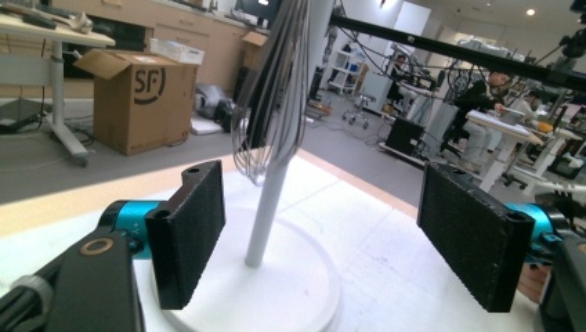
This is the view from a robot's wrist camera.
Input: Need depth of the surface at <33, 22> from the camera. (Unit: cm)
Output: Looks like 115.0 centimetres.
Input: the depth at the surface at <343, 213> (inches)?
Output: About 20.6 inches.
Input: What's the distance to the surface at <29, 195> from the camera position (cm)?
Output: Roughly 122.0 centimetres from the viewpoint.
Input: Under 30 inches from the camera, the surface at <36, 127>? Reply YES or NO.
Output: NO
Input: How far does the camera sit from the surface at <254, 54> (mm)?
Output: It's about 3220 millimetres away.
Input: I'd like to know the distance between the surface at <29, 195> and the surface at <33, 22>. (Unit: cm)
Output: About 68.2 centimetres, straight-line.
